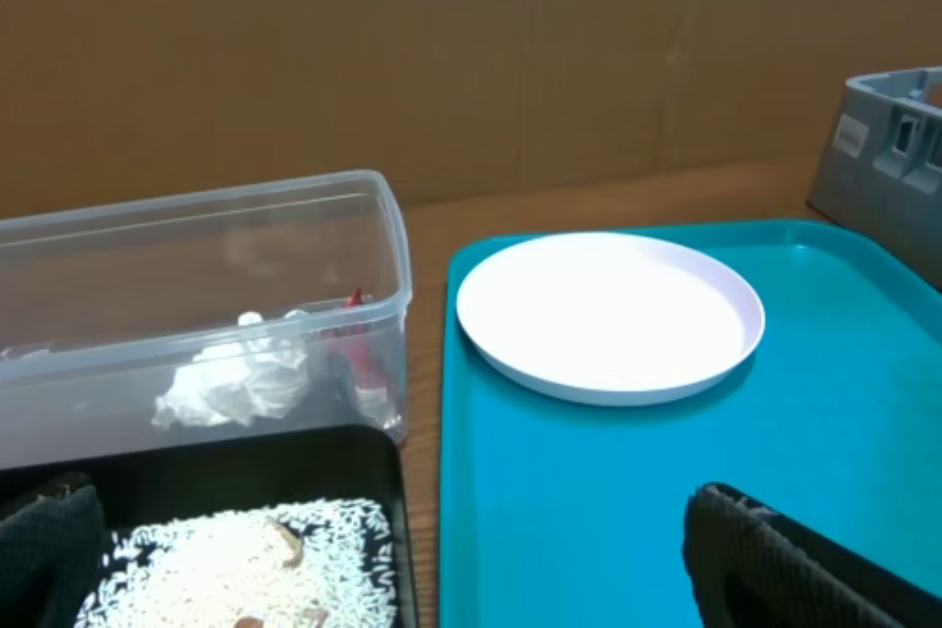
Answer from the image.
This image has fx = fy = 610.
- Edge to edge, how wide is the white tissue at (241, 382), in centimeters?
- Around 6.1 cm across.
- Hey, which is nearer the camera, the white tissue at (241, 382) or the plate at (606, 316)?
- The white tissue, I think.
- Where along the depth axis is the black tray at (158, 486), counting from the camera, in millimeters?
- Close to 289 mm.
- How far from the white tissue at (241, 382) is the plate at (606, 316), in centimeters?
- Around 24.5 cm.
